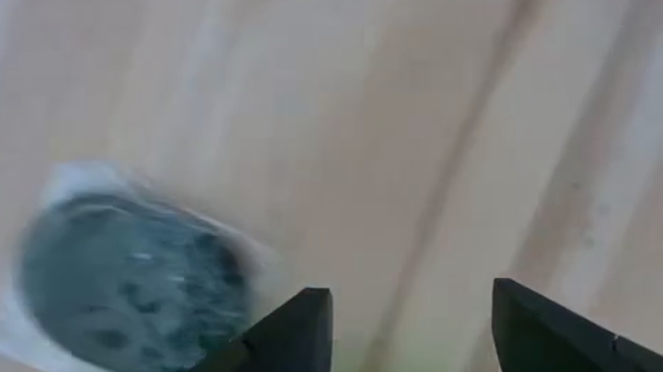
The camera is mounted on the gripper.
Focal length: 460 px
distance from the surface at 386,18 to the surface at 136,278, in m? Estimated: 0.153 m.
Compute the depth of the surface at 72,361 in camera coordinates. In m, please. Close to 0.208 m.
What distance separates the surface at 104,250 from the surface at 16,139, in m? It's about 0.058 m.
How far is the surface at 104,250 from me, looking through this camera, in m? The camera is 0.198 m from the surface at 104,250.
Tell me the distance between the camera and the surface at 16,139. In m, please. 0.200 m, roughly.
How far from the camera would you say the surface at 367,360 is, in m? Roughly 0.209 m from the viewpoint.
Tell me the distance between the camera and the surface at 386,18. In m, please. 0.195 m, roughly.
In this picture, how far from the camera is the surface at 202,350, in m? Approximately 0.202 m.
